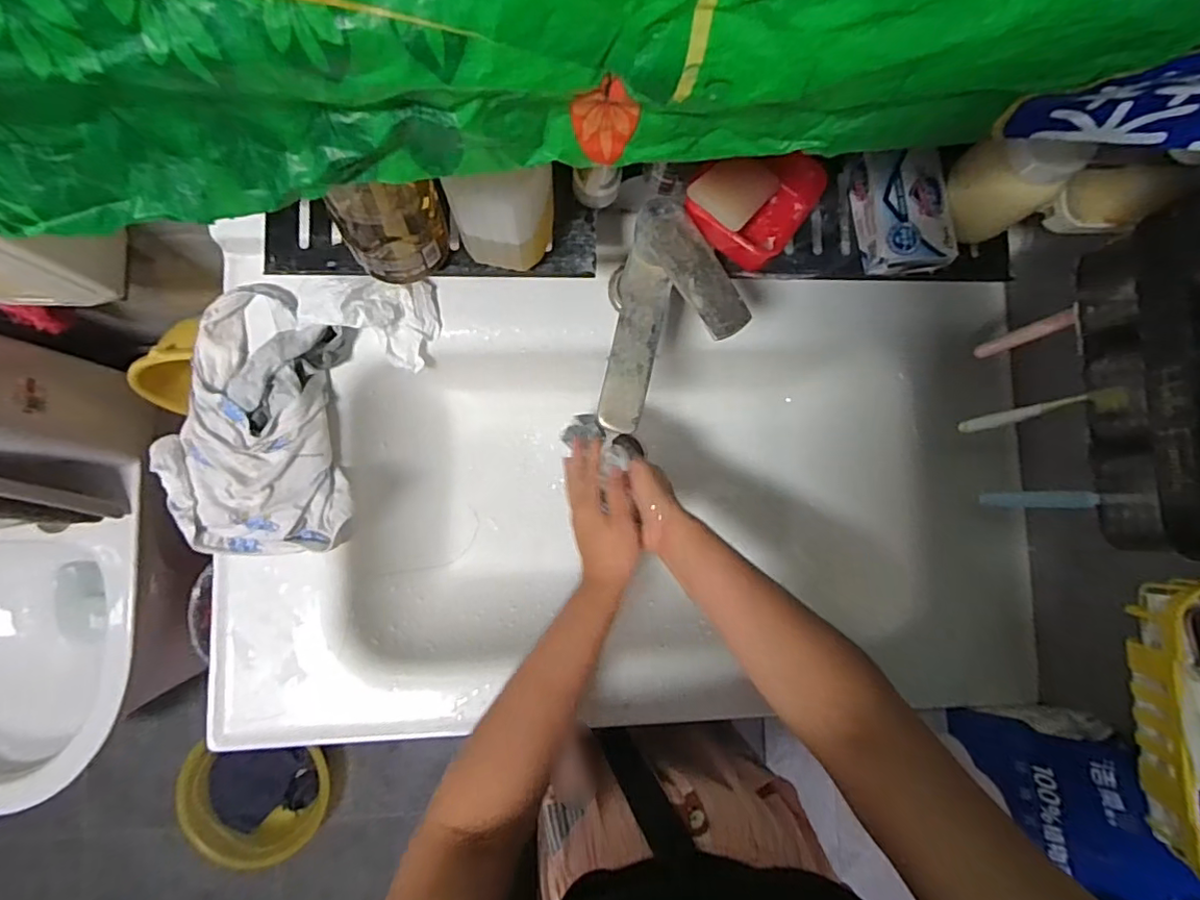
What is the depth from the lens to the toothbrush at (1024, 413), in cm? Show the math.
Edges: (959, 423), (1129, 397)
True span parallel to the image plane ≈ 13.6 cm
Span in pixels = √((1129 − 959)² + (423 − 397)²) = 172 px
Focal length ≈ 580 px
Depth = focal length × true span ÷ span in pixels = 580 × 13.6 ÷ 172 = 45.9 cm
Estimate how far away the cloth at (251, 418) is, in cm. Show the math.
Edges: (251, 284), (251, 553)
True span parallel to the image plane ≈ 24.8 cm
Span in pixels = 553 − 284 = 269 px
Depth = focal length × true span ÷ span in pixels = 580 × 24.8 ÷ 269 = 53.5 cm
